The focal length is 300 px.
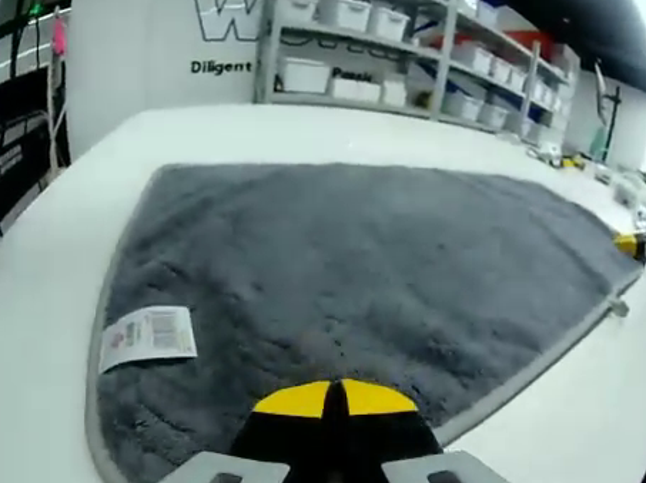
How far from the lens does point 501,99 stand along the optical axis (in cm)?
325.3

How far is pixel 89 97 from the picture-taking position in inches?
66.52

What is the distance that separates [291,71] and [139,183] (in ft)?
7.12

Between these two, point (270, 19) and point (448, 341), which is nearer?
point (448, 341)

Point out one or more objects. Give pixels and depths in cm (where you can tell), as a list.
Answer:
- white table [24, 321]
- grey towel [367, 278]: 18.7 cm
- white label [147, 335]: 12.4 cm

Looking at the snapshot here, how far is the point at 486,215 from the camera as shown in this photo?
1.017 ft

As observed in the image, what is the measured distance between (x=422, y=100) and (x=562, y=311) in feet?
10.78

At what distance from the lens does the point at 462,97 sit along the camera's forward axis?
2705mm

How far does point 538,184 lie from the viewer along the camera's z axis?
52.6 cm

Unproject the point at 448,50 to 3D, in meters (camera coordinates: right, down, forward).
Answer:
(1.086, -1.685, 2.105)

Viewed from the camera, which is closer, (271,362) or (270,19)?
(271,362)

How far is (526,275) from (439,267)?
0.284ft

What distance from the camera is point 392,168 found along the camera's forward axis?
407 mm

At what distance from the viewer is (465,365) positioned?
0.13 metres

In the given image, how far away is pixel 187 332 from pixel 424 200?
0.27 m

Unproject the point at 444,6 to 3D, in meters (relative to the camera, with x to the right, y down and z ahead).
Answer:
(1.055, -2.097, 1.919)

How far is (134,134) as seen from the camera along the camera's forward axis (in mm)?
513

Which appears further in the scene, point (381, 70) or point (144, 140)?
point (381, 70)
